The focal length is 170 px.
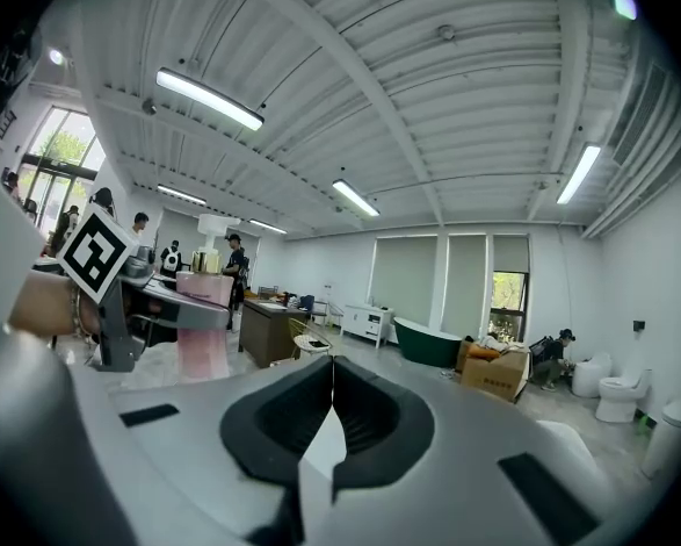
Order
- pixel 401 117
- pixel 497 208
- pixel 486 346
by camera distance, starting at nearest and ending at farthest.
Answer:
pixel 401 117
pixel 486 346
pixel 497 208

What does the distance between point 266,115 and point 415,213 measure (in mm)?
3131

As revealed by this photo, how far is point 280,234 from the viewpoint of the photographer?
5870mm

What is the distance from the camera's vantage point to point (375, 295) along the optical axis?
163.48 inches

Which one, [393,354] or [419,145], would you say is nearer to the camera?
[419,145]

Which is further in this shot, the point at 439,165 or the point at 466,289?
the point at 466,289

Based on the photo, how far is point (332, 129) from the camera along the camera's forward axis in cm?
169.4

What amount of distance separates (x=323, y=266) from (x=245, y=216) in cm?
289.9

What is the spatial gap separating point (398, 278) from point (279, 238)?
4.421m

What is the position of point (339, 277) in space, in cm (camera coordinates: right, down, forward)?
(-3.2, 11.1, 484.3)

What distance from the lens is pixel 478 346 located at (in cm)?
184.6

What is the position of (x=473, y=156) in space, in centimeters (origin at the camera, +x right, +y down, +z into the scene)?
(163.0, -141.8, 159.7)

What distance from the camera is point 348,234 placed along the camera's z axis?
4.869 meters

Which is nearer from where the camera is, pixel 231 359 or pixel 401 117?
pixel 401 117

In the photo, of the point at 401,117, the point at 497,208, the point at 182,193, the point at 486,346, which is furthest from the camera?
the point at 182,193

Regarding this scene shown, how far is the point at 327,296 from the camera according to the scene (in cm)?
496.4

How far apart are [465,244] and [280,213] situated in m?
4.472

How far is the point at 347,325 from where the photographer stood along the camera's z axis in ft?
12.617

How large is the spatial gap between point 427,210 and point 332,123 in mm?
2477

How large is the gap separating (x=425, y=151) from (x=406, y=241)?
2.285 meters

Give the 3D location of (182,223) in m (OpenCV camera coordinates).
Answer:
(-4.777, -1.497, 4.125)

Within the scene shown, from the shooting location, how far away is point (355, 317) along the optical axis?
3.753 m

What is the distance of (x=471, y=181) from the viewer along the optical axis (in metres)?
2.051
